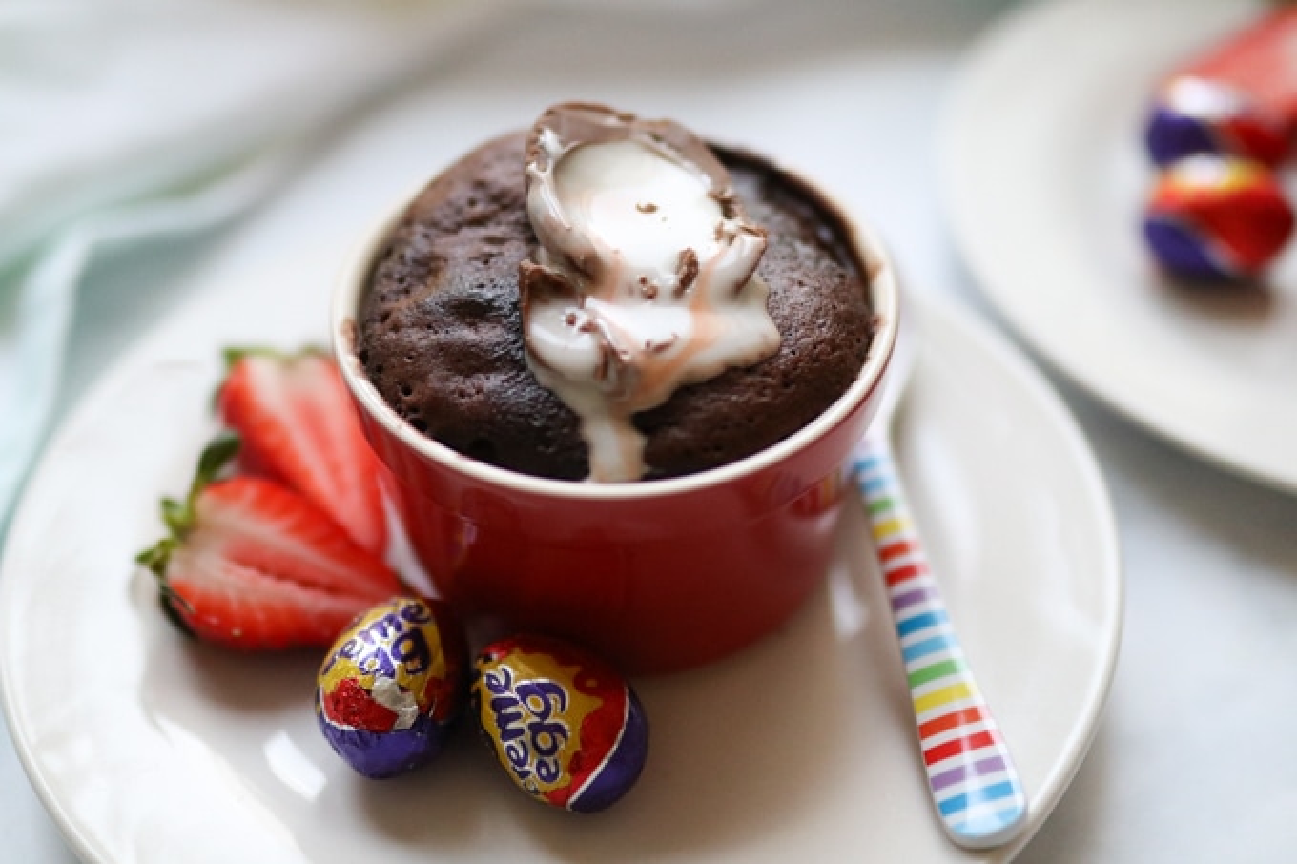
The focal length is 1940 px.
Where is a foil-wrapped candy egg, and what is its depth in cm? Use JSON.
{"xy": [393, 687], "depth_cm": 30.3}
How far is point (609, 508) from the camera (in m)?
0.297
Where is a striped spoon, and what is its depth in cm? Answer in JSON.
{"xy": [937, 651], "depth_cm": 32.2}
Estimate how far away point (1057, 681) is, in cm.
31.9
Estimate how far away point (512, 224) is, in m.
0.328
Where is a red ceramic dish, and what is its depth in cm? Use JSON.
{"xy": [626, 533], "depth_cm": 30.2}
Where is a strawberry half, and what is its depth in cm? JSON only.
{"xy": [260, 563], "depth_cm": 33.4}
